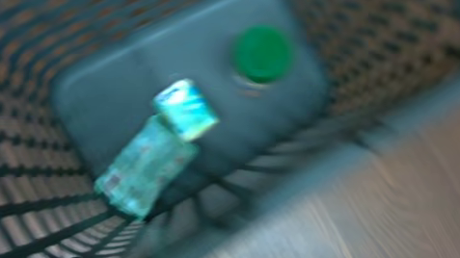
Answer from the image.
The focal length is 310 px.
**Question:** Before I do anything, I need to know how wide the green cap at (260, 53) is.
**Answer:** It measures about 7.0 centimetres.

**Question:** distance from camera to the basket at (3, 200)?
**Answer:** Looks like 23.5 centimetres.

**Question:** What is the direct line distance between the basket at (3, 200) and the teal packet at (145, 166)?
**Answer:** Roughly 17.9 centimetres in a straight line.

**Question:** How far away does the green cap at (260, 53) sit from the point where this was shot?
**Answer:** Estimated at 37.0 centimetres.

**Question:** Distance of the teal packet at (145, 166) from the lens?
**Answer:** I'd say 40.3 centimetres.

